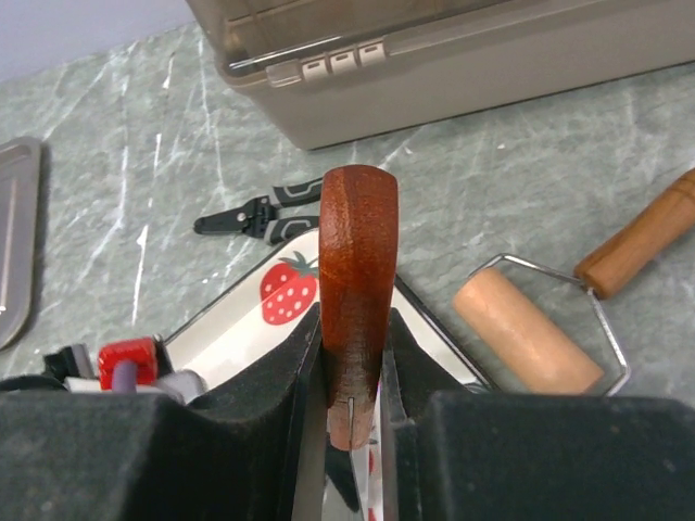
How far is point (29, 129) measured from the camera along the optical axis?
22.96 inches

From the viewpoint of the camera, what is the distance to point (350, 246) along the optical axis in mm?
87

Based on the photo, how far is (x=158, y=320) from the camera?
413mm

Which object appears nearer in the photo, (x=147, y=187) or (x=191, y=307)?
(x=191, y=307)

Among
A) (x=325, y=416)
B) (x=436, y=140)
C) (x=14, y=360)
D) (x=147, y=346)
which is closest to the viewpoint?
(x=325, y=416)

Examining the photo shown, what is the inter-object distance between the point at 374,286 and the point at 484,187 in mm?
299

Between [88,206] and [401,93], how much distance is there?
34.6cm

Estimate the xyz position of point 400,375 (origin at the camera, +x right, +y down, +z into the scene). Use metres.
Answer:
(0.010, 0.022, 0.089)

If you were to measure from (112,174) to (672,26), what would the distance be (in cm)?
51.5

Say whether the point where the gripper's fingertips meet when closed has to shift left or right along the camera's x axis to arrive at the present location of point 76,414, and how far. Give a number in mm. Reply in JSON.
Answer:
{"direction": "left", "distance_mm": 23}

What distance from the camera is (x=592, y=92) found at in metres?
0.368

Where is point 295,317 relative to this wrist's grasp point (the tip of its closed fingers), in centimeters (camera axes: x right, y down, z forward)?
(-4.3, 2.6, 22.1)

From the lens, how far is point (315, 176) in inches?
16.62

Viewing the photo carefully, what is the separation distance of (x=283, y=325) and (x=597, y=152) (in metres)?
0.276

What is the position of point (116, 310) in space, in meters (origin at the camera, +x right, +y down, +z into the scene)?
(-0.205, 0.045, 0.432)

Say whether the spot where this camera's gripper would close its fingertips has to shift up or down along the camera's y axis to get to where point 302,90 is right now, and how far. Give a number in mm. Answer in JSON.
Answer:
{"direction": "up", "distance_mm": 141}

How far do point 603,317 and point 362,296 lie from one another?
10.43 inches

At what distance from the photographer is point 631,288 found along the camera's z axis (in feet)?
0.993

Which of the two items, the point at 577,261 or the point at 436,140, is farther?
the point at 436,140

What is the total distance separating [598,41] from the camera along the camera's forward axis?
1.027 feet

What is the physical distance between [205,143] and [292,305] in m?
0.211

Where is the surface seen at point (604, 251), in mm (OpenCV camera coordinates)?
(163, -6, 289)

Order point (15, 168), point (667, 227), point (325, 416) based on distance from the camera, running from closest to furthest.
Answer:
point (325, 416) < point (667, 227) < point (15, 168)

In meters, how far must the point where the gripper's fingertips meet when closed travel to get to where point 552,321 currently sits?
0.211

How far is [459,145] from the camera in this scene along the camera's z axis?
387 mm

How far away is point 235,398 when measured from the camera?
7.7 centimetres
